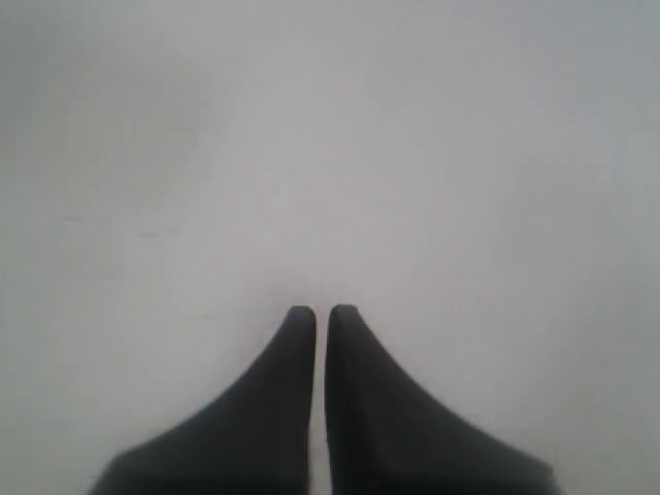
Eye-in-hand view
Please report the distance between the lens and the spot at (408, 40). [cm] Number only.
39.2
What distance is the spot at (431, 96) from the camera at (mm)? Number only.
387
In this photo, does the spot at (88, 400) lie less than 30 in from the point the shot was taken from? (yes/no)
Yes
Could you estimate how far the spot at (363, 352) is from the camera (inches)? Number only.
3.6
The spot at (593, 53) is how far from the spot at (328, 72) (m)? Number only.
0.204
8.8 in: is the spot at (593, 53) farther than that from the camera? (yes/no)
Yes
